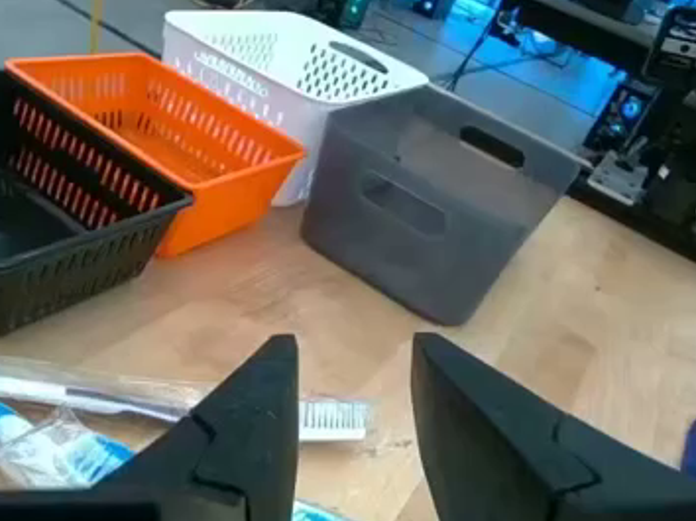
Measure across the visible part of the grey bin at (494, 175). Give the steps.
True size ≈ 12.5 cm
Edges: (323, 148), (520, 246)
Size in pixels = √((520 - 323)² + (246 - 148)²) = 220 px
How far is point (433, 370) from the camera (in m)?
0.09
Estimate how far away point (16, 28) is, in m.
2.77
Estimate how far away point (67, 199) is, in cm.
35.3
